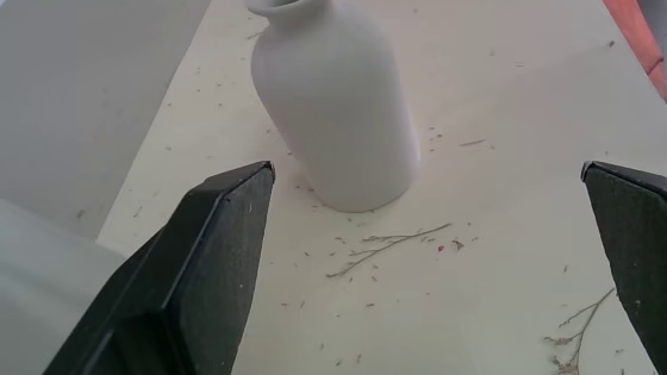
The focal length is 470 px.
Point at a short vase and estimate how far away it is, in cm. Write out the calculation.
Pixel: (336, 99)
Edges: (271, 119), (391, 51)
Apparent size = sqrt((391 - 271)**2 + (119 - 51)**2) = 138 px
Real size ~ 7.1 cm
Depth = focal length * real size / apparent size = 470 * 7.1 / 138 = 24.2 cm
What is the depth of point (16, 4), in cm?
70.5
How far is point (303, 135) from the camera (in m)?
0.241
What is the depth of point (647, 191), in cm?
7.9
